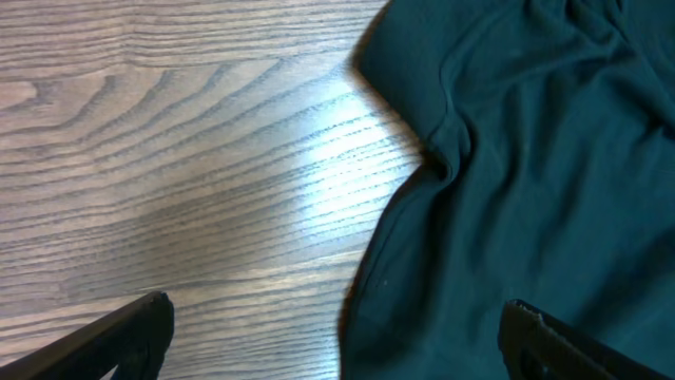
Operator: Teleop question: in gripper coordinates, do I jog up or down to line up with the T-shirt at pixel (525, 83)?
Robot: up
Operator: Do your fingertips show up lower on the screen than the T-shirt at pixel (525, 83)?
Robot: yes
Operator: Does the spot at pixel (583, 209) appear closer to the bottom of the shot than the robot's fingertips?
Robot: no
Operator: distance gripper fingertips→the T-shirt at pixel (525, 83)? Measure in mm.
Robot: 203 mm
